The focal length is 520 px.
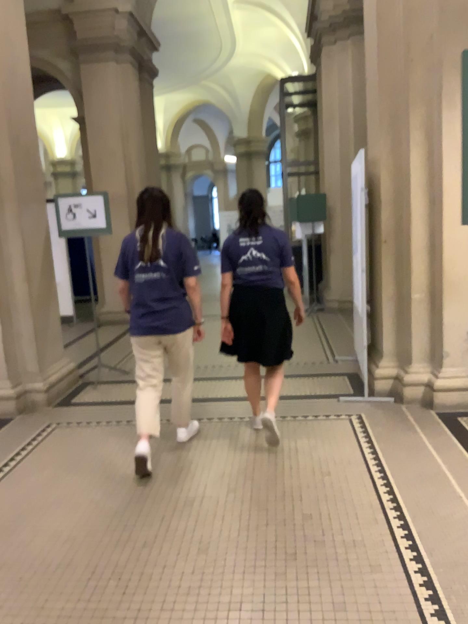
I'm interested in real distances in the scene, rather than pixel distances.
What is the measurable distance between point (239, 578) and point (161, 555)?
0.39 meters

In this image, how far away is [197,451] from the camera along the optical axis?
3.44 meters

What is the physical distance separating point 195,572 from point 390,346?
2.62 m

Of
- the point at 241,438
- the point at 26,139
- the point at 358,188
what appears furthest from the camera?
the point at 26,139

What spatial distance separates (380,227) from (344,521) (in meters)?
2.45

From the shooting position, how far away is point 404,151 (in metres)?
3.89

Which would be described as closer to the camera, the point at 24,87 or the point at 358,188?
the point at 358,188

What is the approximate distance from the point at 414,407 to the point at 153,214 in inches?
95.6

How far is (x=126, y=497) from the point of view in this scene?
2889mm

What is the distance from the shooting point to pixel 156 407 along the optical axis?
3.19 metres

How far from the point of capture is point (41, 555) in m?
2.41

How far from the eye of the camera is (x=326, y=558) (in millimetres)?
2270

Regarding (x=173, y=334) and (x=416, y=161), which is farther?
(x=416, y=161)

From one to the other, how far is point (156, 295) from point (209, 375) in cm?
200

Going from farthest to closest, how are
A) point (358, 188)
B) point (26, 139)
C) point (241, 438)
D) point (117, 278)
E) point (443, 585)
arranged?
point (26, 139), point (358, 188), point (241, 438), point (117, 278), point (443, 585)

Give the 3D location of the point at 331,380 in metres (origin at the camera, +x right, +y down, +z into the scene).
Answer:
(0.88, 0.67, 4.68)

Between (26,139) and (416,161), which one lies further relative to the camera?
(26,139)

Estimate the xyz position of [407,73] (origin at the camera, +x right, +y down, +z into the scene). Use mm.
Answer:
(1256, -1674, 3783)

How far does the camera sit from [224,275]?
3.46 m

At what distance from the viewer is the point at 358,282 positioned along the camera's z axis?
427 centimetres

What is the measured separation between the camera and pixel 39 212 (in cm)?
457

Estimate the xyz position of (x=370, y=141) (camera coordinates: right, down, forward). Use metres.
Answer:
(1.10, -1.31, 4.21)

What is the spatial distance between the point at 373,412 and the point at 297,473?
3.82 feet
